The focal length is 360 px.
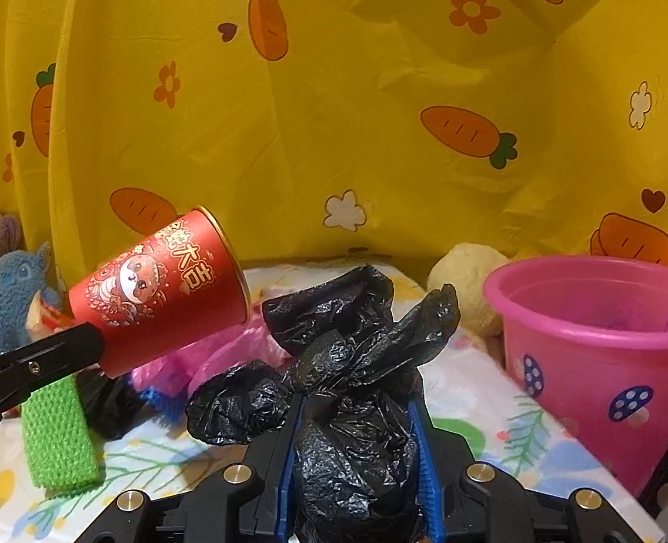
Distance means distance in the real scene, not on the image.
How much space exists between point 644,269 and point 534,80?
379 mm

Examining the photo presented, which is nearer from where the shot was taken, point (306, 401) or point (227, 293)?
point (306, 401)

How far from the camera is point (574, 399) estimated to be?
0.662 ft

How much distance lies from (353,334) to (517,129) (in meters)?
0.575

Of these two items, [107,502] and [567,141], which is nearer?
[107,502]

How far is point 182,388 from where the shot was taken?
27.5 centimetres

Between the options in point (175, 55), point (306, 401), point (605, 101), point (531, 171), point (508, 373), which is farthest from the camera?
point (531, 171)

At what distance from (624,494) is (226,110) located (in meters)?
0.595

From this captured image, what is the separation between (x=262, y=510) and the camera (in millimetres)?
64

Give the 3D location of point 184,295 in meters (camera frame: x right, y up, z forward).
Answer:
(-0.068, -0.009, 0.156)

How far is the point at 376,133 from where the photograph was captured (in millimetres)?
547

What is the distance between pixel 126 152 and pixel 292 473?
2.135ft

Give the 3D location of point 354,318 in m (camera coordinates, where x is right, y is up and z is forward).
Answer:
(0.008, -0.017, 0.131)

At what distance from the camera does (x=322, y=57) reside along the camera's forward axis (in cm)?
49.8

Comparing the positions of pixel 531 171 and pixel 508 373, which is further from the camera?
pixel 531 171

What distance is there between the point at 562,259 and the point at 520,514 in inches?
14.73

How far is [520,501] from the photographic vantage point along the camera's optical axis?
57 millimetres

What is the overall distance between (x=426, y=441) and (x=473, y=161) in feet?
1.912

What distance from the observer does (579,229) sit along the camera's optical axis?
504 millimetres

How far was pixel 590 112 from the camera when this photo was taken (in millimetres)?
425

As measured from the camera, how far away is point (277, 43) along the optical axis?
1.406 ft

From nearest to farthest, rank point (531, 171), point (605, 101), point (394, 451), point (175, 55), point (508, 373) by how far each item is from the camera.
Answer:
point (394, 451) < point (508, 373) < point (605, 101) < point (175, 55) < point (531, 171)

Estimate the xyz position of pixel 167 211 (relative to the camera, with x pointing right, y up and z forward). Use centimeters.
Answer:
(-29.6, 11.3, 59.5)
